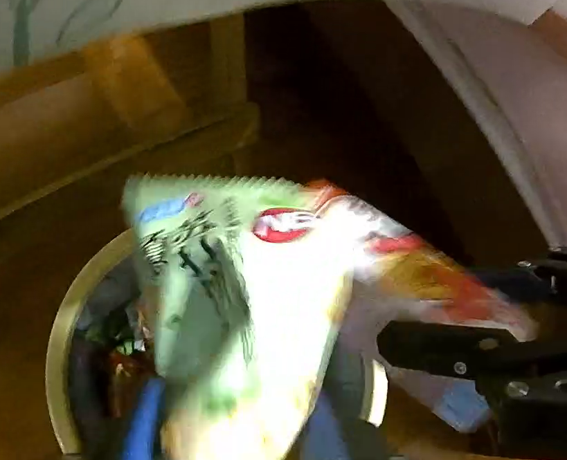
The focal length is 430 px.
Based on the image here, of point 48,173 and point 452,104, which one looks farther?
point 48,173

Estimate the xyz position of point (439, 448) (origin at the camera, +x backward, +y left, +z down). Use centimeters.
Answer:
(-50.9, -22.5, 29.1)

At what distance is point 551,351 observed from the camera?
3.86 inches

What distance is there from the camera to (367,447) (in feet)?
0.288

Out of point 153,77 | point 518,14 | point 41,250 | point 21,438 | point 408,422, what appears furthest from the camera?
point 153,77

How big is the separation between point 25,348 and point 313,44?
645 millimetres

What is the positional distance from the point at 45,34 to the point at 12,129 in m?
0.554

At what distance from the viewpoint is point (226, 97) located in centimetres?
41.2

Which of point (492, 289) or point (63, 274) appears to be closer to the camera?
point (492, 289)

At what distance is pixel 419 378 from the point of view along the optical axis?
0.453ft

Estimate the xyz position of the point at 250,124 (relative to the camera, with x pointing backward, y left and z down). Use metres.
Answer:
(-0.434, 0.032, -0.109)

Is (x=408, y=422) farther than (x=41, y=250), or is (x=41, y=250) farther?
(x=408, y=422)

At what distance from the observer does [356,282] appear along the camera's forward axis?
5.84 inches

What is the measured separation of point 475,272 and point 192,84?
1.777 feet

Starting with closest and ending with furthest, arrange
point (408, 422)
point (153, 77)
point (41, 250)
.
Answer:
point (41, 250), point (408, 422), point (153, 77)

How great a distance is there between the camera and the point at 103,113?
1.796 feet

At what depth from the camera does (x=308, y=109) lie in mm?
641

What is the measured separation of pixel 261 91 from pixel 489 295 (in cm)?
53.8

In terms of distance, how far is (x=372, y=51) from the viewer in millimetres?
488

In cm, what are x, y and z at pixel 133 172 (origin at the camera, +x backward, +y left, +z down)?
(-37.9, 13.7, -5.6)

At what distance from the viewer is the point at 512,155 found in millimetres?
376

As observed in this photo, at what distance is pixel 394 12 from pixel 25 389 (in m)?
0.582

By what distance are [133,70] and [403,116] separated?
0.389m
